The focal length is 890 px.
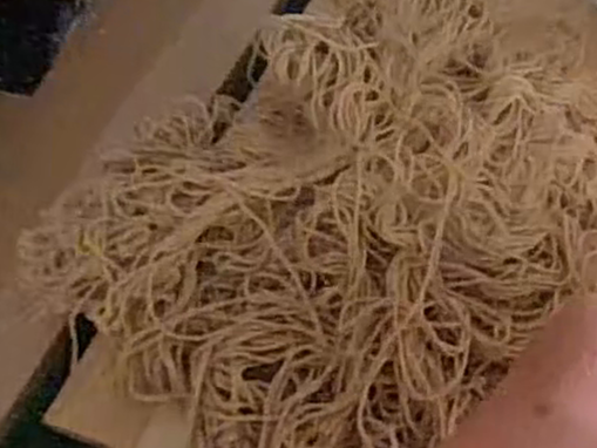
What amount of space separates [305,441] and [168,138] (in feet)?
0.609

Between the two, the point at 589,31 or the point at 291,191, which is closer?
the point at 291,191

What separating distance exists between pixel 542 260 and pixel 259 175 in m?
0.145

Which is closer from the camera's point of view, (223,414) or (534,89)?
(223,414)

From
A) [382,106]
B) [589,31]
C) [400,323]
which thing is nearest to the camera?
[400,323]

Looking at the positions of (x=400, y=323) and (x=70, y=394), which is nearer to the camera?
(x=400, y=323)

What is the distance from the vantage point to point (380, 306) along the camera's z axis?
0.405 metres

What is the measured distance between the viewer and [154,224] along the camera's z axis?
1.444 feet

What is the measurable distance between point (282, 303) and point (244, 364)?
0.107ft

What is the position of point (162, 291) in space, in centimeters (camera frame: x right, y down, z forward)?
(-6.0, 3.1, 43.1)

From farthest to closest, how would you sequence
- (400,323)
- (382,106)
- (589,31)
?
(589,31), (382,106), (400,323)

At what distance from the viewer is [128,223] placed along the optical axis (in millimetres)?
444

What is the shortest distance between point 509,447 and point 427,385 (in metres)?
0.143

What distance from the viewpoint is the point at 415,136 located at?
1.420ft

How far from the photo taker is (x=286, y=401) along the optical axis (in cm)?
41.0

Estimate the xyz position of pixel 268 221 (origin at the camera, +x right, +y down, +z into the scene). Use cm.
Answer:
(-1.3, -0.2, 43.4)

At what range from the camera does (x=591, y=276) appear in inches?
16.45

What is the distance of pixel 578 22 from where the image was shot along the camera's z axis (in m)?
0.549

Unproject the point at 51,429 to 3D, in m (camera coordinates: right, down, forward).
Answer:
(-0.113, 0.096, 0.446)

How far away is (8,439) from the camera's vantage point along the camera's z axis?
451 millimetres

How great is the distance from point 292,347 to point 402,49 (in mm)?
181

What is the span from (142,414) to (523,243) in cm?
20.0

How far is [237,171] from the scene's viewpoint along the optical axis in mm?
438
